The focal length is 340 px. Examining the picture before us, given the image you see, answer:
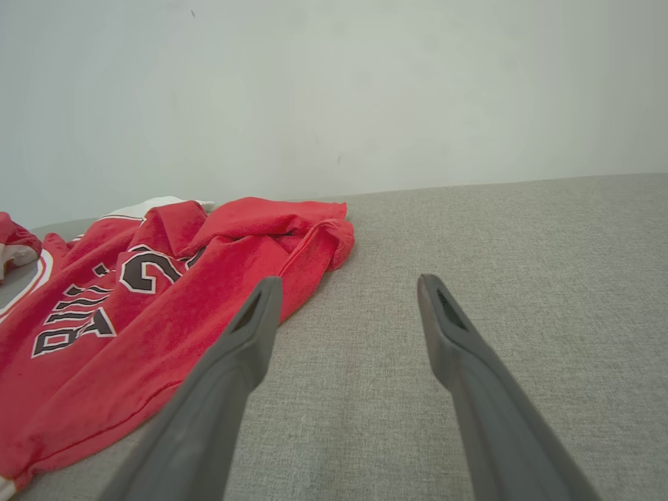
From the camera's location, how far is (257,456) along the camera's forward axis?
175 mm

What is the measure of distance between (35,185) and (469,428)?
3.206 ft

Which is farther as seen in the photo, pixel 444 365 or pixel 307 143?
pixel 307 143

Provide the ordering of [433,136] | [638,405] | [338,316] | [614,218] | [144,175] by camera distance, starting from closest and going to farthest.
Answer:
[638,405] → [338,316] → [614,218] → [433,136] → [144,175]

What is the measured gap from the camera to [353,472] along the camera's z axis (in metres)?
0.160

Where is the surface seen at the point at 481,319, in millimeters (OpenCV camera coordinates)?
(95, 44, 214)

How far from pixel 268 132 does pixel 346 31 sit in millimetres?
204

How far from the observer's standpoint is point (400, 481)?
0.505 ft

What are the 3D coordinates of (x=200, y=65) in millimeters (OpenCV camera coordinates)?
(-216, -301, 564)

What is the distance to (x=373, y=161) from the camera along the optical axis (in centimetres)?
59.6

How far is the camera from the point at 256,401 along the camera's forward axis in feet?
0.652

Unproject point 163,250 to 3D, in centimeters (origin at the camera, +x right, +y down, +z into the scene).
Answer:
(-15.0, 0.0, 31.3)

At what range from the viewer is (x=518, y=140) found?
1.746 ft

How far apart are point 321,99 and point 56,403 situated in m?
0.507

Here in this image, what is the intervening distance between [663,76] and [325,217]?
556 millimetres

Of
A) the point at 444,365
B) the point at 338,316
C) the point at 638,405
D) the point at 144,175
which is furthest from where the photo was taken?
the point at 144,175

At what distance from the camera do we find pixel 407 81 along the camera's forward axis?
1.704 ft

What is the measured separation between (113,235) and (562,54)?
0.626 meters

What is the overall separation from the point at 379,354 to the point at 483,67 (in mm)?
481

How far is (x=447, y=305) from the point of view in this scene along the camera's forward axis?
0.308 ft

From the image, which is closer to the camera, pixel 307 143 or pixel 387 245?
pixel 387 245

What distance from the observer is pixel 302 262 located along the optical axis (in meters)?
0.257

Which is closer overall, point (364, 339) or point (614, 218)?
point (364, 339)
